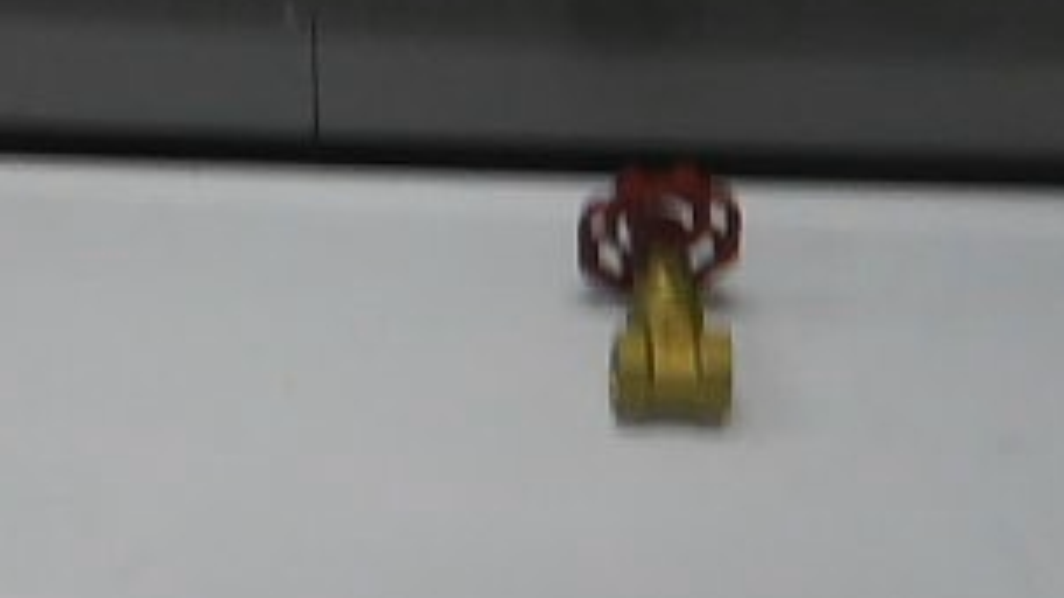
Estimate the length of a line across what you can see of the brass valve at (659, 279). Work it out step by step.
Real size ~ 7.7 cm
Edge pixels: (659, 173), (659, 417)
Size in pixels = 417 - 173 = 244 px
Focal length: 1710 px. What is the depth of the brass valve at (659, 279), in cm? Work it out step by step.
Distance from the camera = focal length * real size / size in pixels = 1710 * 7.7 / 244 = 54.0 cm
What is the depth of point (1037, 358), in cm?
53.9
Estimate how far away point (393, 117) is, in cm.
60.2
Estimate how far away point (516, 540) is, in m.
0.472
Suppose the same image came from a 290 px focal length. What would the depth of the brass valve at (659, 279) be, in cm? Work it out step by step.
Distance from the camera = focal length * real size / size in pixels = 290 * 7.7 / 244 = 9.2 cm
